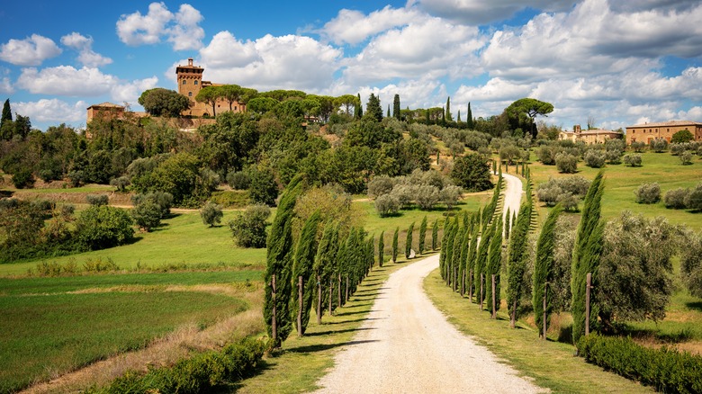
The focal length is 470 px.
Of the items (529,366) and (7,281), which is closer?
(529,366)

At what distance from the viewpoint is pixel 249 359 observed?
14086 millimetres

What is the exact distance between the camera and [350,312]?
94.9 feet

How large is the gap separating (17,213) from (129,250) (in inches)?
624

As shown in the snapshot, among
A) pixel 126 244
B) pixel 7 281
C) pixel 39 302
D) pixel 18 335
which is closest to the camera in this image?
pixel 18 335

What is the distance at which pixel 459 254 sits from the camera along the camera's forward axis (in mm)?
37594

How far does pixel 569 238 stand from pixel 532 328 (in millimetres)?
5262

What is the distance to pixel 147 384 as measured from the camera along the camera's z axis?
1045 cm

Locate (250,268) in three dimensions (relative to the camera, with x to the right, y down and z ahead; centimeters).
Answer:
(-1018, 726, 4769)

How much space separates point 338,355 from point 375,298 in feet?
54.9

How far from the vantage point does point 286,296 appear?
17.9 m

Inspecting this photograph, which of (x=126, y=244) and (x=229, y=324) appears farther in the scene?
(x=126, y=244)

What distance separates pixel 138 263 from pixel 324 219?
1980cm

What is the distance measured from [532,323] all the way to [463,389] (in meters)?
17.4

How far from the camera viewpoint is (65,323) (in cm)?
2445

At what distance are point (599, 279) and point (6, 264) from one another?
200 ft

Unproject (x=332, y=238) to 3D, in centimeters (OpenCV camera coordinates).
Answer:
(-105, 238, 2669)

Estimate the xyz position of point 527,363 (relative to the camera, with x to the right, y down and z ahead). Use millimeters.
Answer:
(5895, 5565, 15664)

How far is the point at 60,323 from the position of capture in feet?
80.2

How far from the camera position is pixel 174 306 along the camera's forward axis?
2938 cm

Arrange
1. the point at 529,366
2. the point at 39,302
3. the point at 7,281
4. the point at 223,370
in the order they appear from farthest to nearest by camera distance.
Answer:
the point at 7,281, the point at 39,302, the point at 529,366, the point at 223,370

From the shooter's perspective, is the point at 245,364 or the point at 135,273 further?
the point at 135,273

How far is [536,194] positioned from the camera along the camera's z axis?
77375 mm
